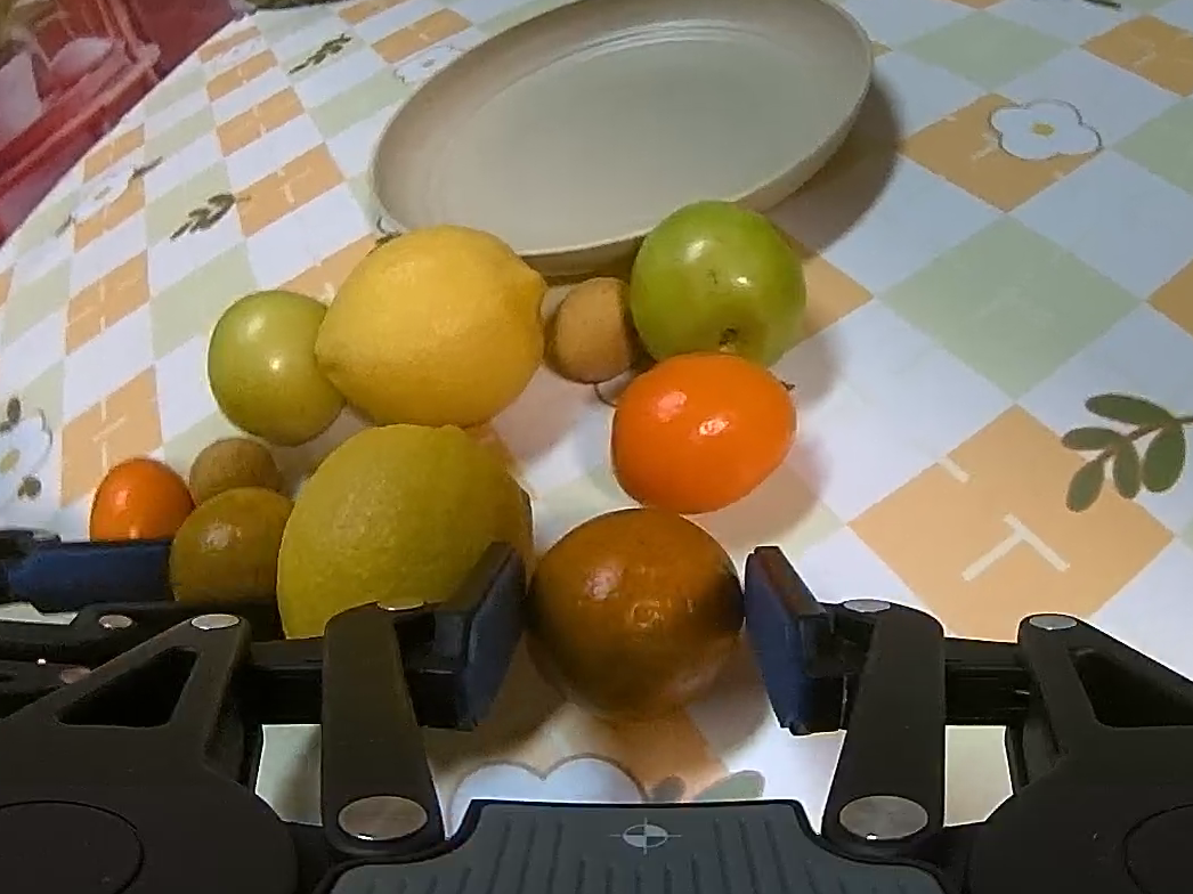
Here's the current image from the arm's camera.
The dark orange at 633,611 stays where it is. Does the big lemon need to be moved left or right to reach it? right
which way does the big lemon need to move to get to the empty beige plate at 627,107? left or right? right
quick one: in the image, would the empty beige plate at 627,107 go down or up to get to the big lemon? down
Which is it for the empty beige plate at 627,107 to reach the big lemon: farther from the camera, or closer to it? closer
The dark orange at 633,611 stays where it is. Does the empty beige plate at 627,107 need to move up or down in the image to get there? down
